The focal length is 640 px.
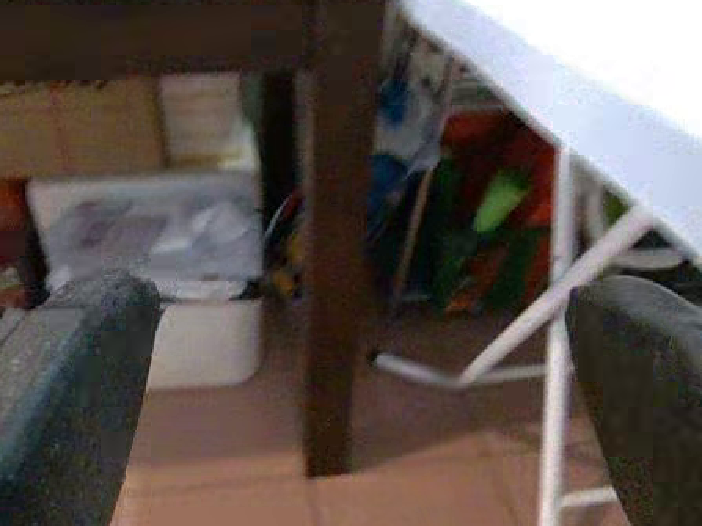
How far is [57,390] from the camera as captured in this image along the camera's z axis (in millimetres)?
63

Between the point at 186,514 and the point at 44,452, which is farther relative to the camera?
the point at 186,514

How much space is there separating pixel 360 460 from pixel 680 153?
80.2cm

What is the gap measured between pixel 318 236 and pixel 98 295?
0.61 meters

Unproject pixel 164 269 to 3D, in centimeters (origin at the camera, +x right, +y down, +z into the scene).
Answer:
(-27.3, 0.8, 91.2)

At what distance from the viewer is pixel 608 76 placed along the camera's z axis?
29.7 cm

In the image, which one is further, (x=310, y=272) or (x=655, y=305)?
(x=310, y=272)

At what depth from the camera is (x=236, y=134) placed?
109.9 centimetres

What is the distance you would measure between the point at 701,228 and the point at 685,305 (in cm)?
19.2

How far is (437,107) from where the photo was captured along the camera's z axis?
0.95 m

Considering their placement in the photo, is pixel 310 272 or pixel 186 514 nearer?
pixel 310 272

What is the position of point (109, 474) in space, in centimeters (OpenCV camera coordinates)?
(-3.0, 2.7, 7.7)

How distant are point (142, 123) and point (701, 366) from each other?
1045 mm

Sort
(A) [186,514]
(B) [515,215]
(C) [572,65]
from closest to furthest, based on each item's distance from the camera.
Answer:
(C) [572,65] → (A) [186,514] → (B) [515,215]

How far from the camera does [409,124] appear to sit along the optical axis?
0.94 m

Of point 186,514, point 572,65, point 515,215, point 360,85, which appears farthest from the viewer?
point 515,215

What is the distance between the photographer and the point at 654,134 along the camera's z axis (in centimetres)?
26.8

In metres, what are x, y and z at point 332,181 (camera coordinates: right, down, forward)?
(-0.020, -0.083, 0.644)

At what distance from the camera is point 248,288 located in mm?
927

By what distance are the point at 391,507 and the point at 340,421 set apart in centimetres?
15.4

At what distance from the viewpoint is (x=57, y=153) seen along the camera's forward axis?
1.01 meters

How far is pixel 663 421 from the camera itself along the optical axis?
0.08 meters
